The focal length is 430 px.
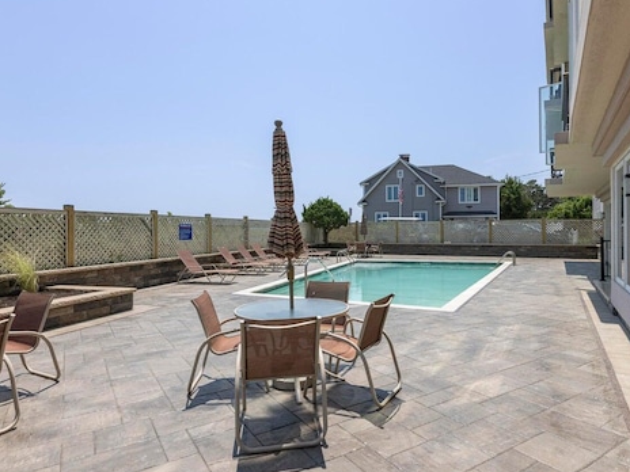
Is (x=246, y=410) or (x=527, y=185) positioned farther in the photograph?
(x=527, y=185)

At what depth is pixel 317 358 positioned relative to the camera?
3039mm

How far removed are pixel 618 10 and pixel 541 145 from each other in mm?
10570

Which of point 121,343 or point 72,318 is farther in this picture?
point 72,318

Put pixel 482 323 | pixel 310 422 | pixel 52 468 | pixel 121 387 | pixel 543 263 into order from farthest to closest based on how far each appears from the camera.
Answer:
pixel 543 263
pixel 482 323
pixel 121 387
pixel 310 422
pixel 52 468

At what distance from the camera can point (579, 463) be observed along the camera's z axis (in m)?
2.48

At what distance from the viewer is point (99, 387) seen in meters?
4.15

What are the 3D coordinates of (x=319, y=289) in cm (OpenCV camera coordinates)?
(7, 61, 489)

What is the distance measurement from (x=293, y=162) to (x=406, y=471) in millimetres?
2977

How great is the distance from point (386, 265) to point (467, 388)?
14205mm

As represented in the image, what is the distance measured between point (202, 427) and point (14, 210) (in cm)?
775

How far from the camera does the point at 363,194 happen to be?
36372 millimetres

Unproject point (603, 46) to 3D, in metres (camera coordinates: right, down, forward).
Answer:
(2.86, -1.87, 4.06)

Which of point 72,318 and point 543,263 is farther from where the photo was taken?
point 543,263

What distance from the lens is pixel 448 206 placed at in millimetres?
34479

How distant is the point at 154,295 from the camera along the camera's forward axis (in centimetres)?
1012

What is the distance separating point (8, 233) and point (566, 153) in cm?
1167

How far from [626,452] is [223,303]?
23.5ft

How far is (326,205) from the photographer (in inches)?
926

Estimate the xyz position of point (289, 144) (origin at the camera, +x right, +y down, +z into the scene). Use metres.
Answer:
(-0.24, -0.92, 4.31)

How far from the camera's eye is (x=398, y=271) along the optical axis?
16087 millimetres

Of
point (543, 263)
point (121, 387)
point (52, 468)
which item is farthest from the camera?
point (543, 263)

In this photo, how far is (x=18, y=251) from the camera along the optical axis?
8.76 metres
